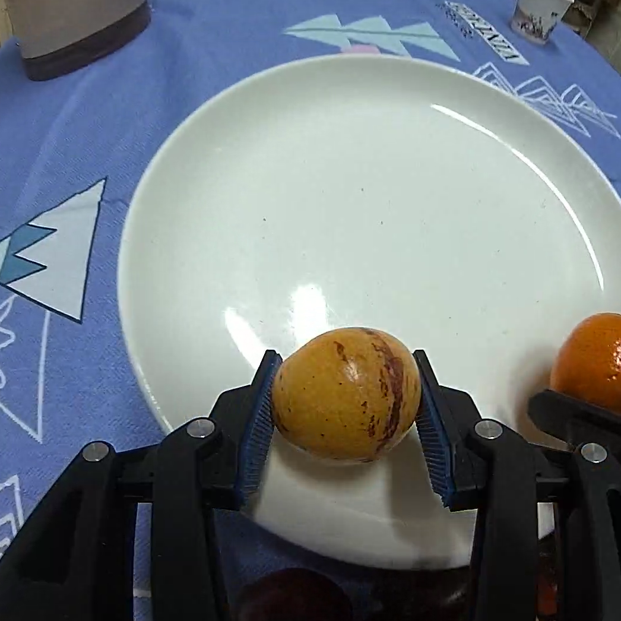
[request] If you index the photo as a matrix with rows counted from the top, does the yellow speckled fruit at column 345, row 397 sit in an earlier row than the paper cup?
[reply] no
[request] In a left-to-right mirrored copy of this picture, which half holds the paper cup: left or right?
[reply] left
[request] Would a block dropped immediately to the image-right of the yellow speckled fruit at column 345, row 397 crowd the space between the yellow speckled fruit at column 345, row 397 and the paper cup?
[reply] yes
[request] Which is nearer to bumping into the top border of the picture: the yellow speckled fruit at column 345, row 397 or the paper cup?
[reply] the paper cup
